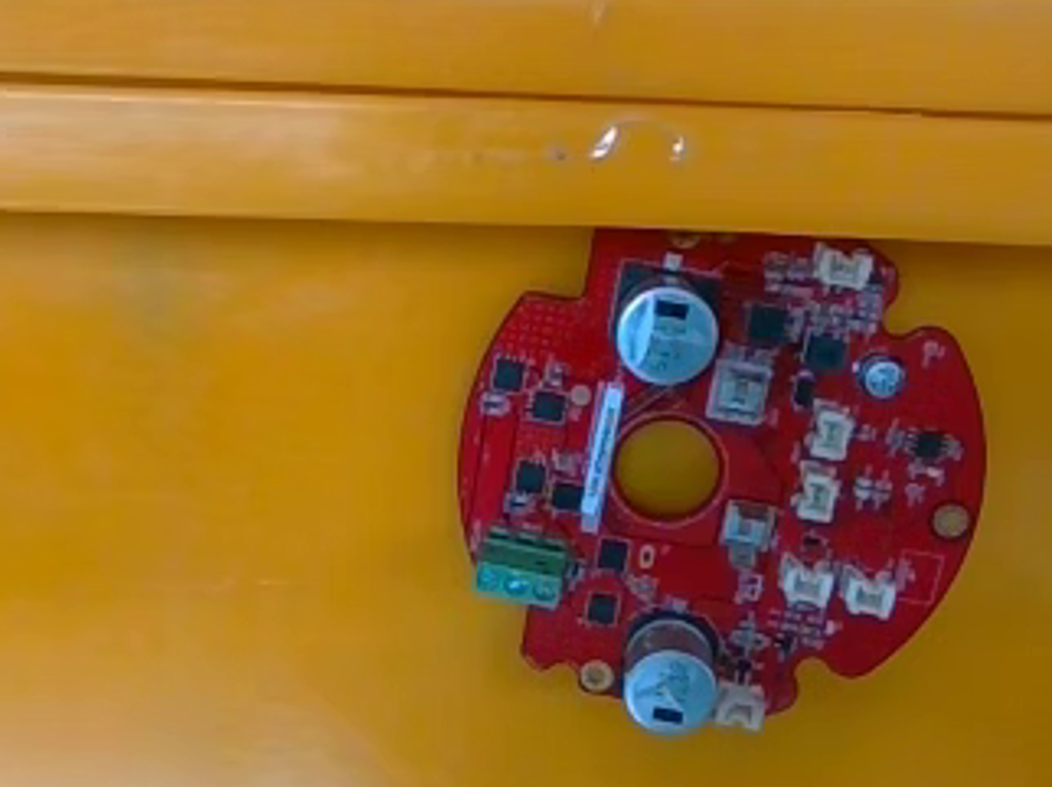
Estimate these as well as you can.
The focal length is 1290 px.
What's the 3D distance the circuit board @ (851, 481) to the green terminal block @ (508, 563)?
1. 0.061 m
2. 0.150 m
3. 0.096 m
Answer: 1.
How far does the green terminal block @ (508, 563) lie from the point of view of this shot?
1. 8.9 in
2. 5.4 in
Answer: 1.
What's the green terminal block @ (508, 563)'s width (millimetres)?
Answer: 16 mm
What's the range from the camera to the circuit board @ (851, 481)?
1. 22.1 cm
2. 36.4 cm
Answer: 1.
